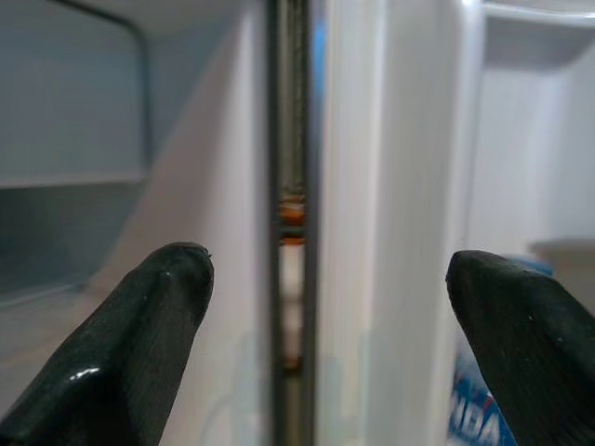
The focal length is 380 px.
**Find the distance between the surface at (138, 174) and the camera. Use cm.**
28.3 centimeters

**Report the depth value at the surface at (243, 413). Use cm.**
30.0 centimeters

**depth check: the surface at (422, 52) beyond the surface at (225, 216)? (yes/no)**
no

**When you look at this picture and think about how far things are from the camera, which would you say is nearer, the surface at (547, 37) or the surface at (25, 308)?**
the surface at (547, 37)

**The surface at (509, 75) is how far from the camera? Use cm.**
23.0 centimeters

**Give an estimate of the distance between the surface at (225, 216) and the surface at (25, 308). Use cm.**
18.5 centimeters

